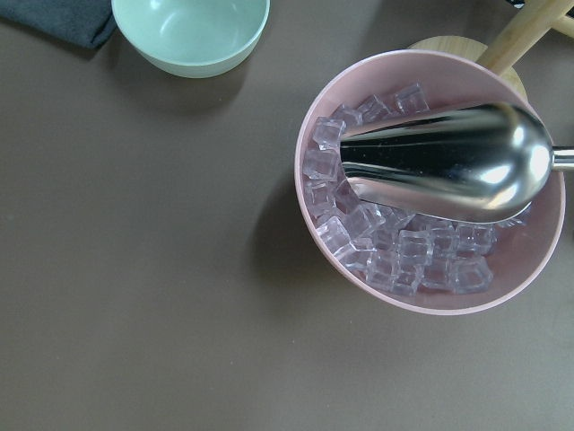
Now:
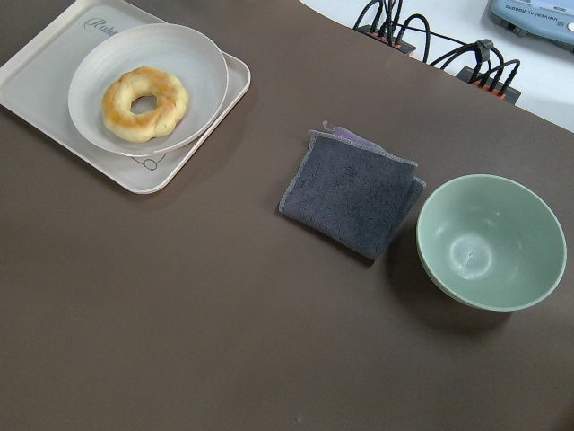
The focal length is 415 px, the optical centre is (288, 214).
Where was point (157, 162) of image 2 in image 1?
out of view
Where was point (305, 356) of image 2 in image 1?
[14, 156]
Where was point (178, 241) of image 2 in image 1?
out of view
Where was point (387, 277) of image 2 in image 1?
[109, 68]
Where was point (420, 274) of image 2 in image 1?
[145, 61]
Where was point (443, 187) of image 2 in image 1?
out of view
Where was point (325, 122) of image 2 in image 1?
out of view
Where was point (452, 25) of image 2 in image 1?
out of view
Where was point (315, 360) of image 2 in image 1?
[25, 158]
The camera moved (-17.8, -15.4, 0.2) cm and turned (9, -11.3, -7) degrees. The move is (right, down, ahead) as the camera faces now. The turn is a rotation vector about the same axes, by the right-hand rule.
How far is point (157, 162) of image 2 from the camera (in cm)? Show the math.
Match in image 1: out of view, so can't triangulate
Depth ≈ 49.9 cm
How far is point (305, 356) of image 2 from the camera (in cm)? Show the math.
Match in image 1: (14, 156)
Lens distortion: small
With the camera's turn undone = (14, 156) rotated by (-9, 11.3, 7) degrees = (126, 199)
Disparity in x = 126 − 305 = -179 px
Pixels from centre = 126 − 288 = -162 px
Depth = (focal length × move right − pixels from centre × move ahead) / disparity = (415 × (-17.8) − (-162) × 0.2) / (-179) = (-7387 − (-32.4)) / (-179) = -7354.6 / (-179) = 41.1 cm
